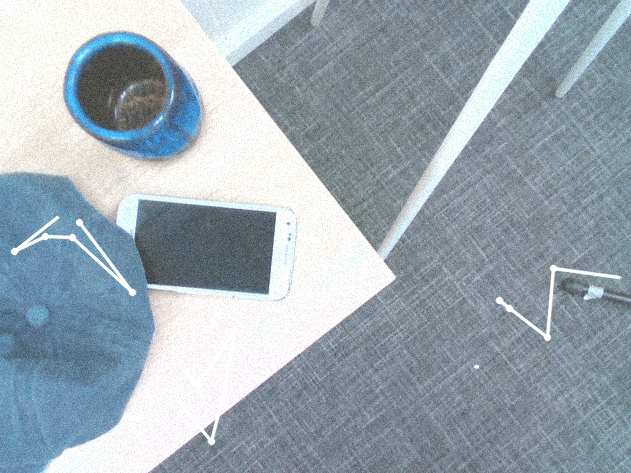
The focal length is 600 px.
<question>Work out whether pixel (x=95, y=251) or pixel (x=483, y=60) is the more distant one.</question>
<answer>Pixel (x=483, y=60).</answer>
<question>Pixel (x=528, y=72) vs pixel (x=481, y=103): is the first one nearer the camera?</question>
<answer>Nope.</answer>
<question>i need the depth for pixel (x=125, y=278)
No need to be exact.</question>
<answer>46 cm.</answer>
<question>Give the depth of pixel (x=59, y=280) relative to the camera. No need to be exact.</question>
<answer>46 cm.</answer>
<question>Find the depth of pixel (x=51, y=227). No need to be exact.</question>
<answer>45 cm.</answer>
